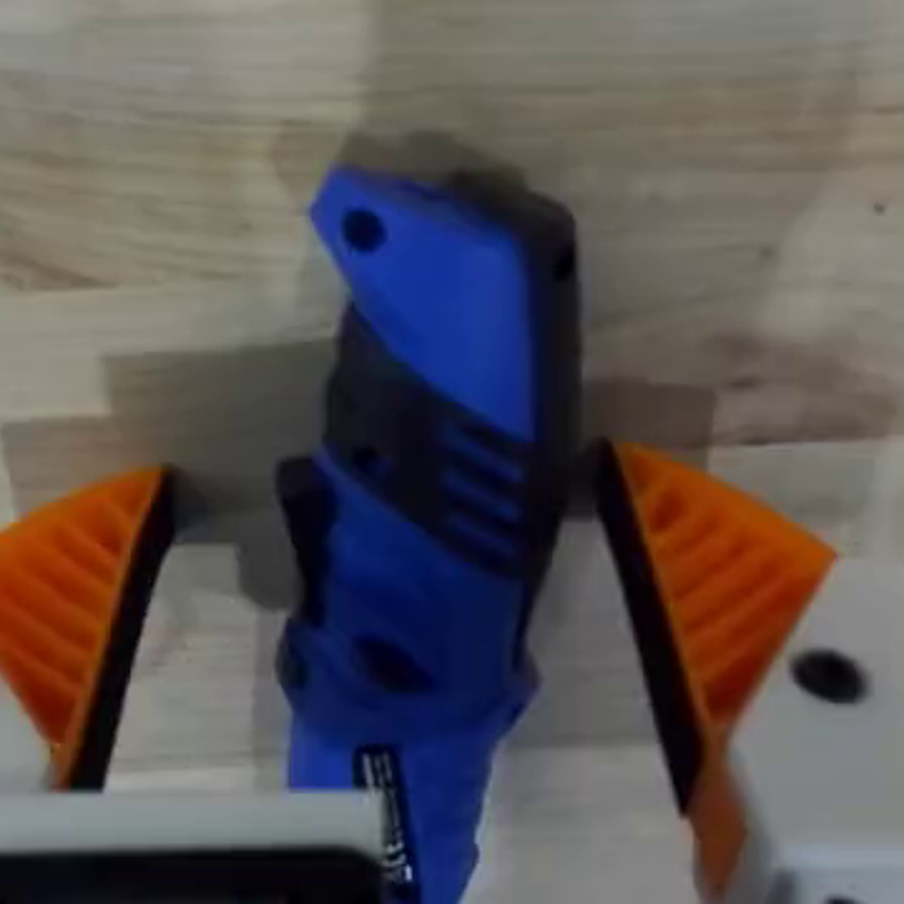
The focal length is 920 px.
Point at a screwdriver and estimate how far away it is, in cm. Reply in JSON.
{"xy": [425, 478], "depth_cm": 16.4}
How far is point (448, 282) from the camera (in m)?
0.149
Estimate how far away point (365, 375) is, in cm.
16.1
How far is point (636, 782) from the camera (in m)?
0.254
